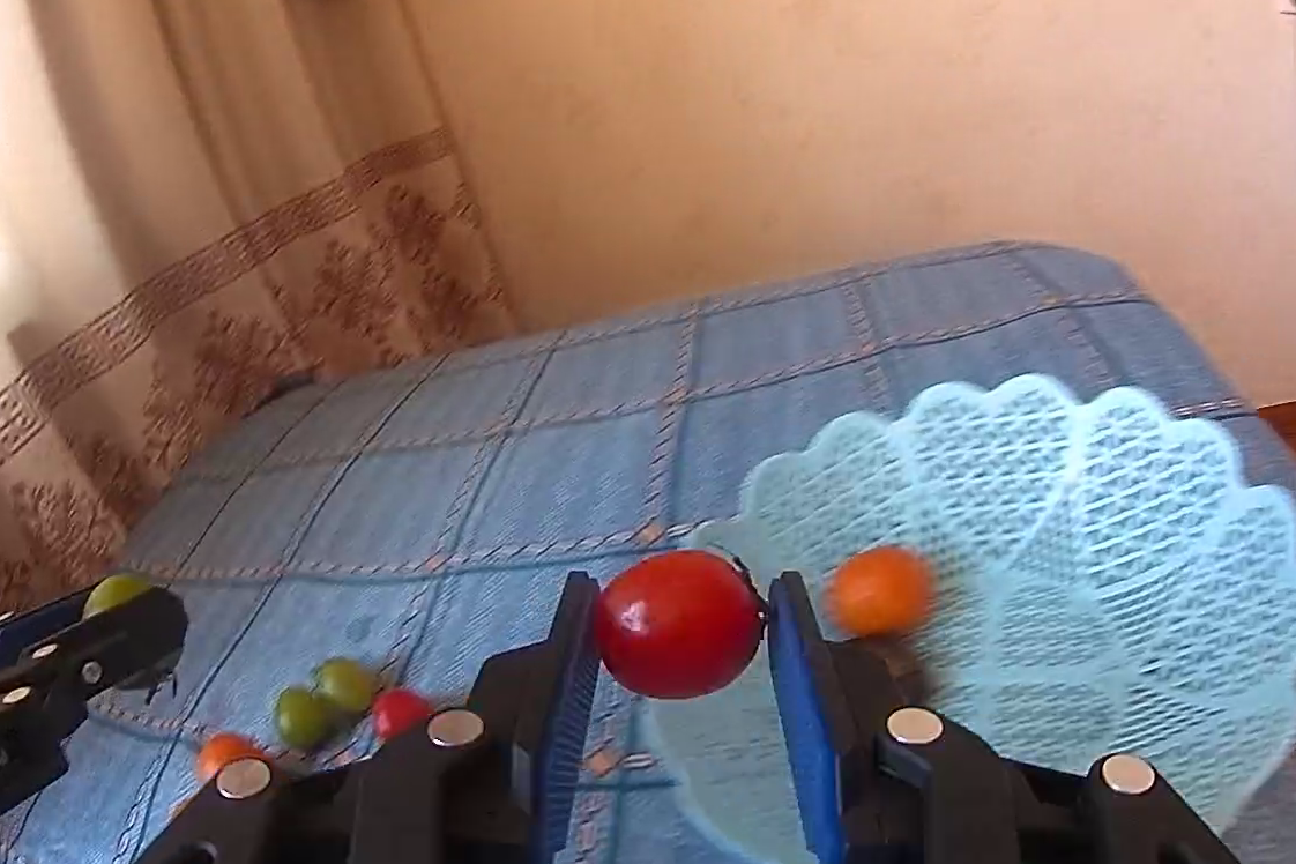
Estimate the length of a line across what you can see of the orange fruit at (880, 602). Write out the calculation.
True size: about 3.3 cm
Edges: (880, 546), (880, 638)
Size in pixels = 638 - 546 = 92 px
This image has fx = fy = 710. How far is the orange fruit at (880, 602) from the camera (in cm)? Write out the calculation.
Distance = focal length * true size / size in pixels = 710 * 3.3 / 92 = 25.5 cm
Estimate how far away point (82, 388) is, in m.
0.50
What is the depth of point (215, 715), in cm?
30.1
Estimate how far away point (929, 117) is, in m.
0.99
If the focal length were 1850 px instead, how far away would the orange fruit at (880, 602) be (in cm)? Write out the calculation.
Distance = focal length * true size / size in pixels = 1850 * 3.3 / 92 = 66.4 cm
